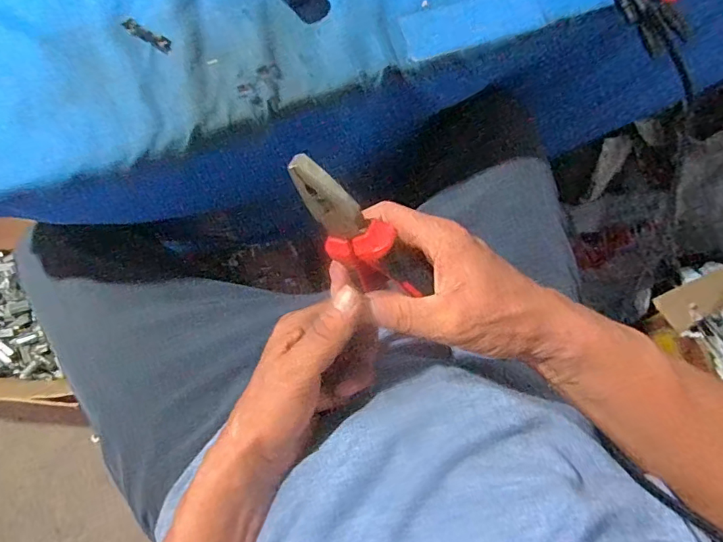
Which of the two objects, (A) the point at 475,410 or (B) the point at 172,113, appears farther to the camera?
(B) the point at 172,113

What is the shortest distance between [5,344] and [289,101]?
828mm

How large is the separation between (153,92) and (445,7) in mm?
243

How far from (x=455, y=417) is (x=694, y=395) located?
13.3cm

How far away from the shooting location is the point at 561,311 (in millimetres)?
290

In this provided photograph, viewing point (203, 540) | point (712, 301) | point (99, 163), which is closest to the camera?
point (203, 540)

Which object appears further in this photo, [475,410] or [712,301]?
[712,301]

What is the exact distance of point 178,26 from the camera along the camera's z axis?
35.6 centimetres

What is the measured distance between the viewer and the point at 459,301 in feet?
0.906

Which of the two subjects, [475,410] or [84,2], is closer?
[475,410]

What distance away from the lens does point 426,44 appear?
381mm

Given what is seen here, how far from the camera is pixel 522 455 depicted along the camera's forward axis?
0.299 m

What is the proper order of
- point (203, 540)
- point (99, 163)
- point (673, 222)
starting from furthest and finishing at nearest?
point (673, 222), point (99, 163), point (203, 540)

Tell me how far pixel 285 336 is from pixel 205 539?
122mm

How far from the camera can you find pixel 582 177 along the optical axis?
0.976 meters

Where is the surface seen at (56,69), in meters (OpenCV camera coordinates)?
(-0.241, -0.159, 0.344)

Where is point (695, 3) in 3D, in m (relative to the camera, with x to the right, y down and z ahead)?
(0.489, -0.399, 0.764)

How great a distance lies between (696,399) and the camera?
0.302 m

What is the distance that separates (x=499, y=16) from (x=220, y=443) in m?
0.381

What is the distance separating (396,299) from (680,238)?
86.5cm

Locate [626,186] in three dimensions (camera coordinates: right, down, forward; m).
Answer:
(0.485, -0.159, 0.958)

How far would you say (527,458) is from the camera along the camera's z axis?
0.979ft

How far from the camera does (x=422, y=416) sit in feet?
0.979
